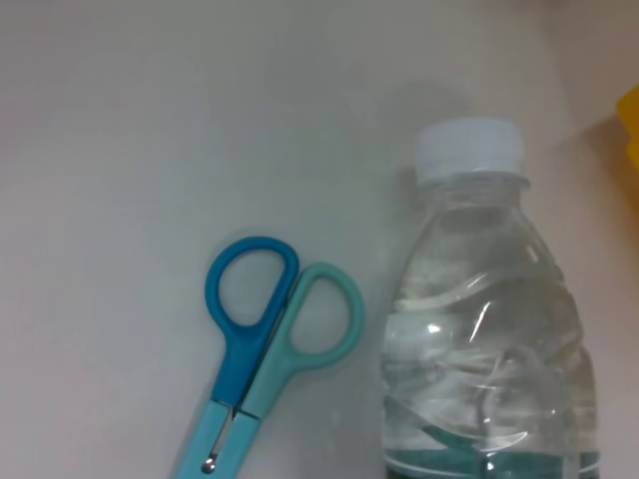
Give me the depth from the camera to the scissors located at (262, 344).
The scissors located at (262, 344) sit about 19.4 cm away.
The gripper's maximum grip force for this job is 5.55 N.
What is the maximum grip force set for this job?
The maximum grip force is 5.55 N.
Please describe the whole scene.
A pair of blue and teal scissors lies on a pale, plain surface next to a clear plastic bottle with a white cap. Part of a yellow object shows at the right edge. The bottoms of the scissors and the bottle are cut off by the edge of the photo.
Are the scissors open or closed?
The scissors are closed.
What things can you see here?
Scissors, a plastic bottle, part of a yellow object
